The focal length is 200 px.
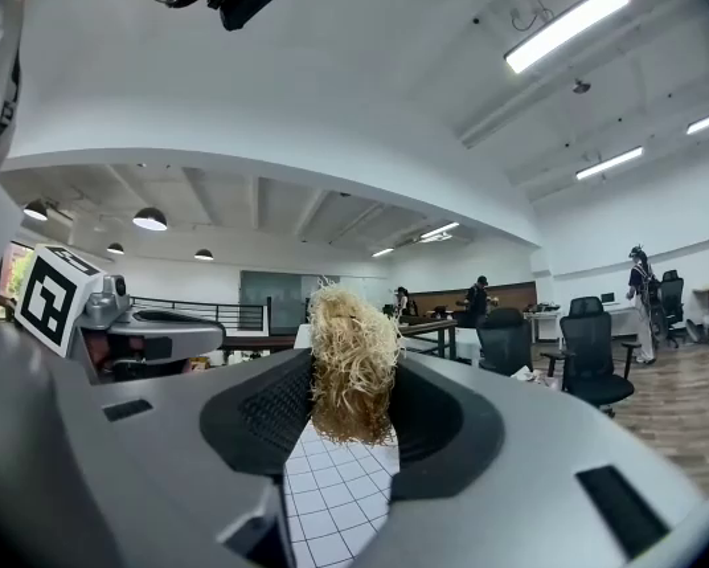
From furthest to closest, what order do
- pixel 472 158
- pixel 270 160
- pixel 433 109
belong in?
pixel 472 158
pixel 433 109
pixel 270 160

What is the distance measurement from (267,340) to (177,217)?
6.459m

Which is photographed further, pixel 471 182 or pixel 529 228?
pixel 529 228

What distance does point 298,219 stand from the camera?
5.510 m

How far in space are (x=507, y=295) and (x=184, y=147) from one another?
19.503 feet

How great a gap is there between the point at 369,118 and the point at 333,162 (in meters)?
0.767

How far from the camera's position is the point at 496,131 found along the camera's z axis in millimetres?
1864

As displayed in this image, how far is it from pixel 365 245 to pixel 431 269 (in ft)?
7.996

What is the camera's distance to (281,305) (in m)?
6.630

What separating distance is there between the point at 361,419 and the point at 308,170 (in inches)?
59.55

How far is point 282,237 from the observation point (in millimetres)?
6499

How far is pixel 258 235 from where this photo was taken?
6.177 metres

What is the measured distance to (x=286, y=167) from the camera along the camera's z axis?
4.037 ft

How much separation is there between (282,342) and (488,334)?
1.702m

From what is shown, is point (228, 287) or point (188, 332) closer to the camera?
point (188, 332)

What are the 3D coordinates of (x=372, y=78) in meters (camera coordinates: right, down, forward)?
(0.206, -2.276, 1.552)

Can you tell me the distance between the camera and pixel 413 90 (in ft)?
5.478

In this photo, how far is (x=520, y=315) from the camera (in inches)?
59.32

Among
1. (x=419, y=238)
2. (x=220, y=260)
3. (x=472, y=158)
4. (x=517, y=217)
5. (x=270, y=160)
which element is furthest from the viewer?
(x=220, y=260)

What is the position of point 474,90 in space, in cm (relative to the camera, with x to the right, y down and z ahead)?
(147.0, -226.2, 152.0)

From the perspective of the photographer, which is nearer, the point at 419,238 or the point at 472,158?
the point at 472,158

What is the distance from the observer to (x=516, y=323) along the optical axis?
1.529 meters

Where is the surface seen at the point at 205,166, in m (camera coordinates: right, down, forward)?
(-1.089, -0.817, 1.092)
